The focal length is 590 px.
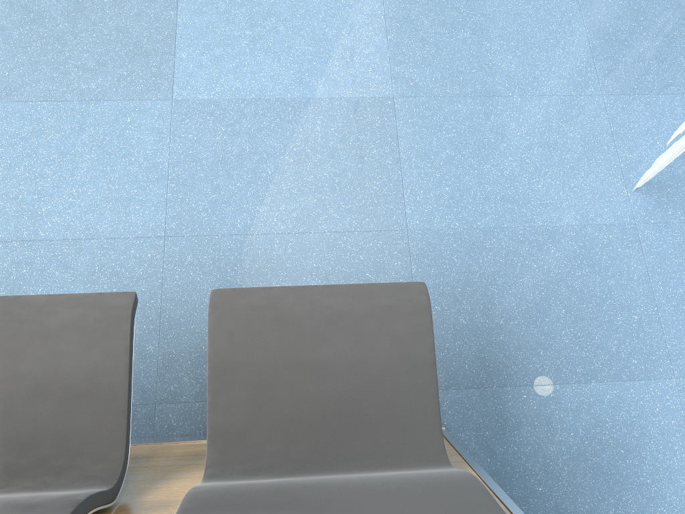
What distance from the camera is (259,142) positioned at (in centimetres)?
192

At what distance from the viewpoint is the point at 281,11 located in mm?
2121

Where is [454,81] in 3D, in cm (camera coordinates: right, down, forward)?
(39, -61, 205)

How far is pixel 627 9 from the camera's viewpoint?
2223 millimetres

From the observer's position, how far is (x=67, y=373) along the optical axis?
123cm

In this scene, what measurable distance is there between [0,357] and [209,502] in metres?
0.61

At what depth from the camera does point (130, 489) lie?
3.96 feet

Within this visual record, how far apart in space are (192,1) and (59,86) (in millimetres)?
553

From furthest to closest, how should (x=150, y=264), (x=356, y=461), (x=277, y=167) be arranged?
(x=277, y=167) > (x=150, y=264) > (x=356, y=461)

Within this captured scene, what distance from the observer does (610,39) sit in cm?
217

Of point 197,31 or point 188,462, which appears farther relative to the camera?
point 197,31

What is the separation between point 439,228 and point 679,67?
1.13 metres

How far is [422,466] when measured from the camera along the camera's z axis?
1.18 m

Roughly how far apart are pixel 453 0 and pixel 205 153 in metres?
1.09

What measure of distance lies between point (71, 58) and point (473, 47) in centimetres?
139

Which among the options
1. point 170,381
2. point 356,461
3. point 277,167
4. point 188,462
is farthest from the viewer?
point 277,167

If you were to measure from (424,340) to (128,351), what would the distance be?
2.08 feet

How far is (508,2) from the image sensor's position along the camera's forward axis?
2.20 meters

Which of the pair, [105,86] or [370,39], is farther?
[370,39]

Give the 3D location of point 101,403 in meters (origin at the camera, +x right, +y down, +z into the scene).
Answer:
(-0.50, 0.30, 1.22)

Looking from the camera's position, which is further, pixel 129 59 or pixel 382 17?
pixel 382 17

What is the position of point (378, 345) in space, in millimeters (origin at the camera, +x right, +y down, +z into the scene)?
(78, 192, 1292)

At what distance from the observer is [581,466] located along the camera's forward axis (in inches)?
63.6
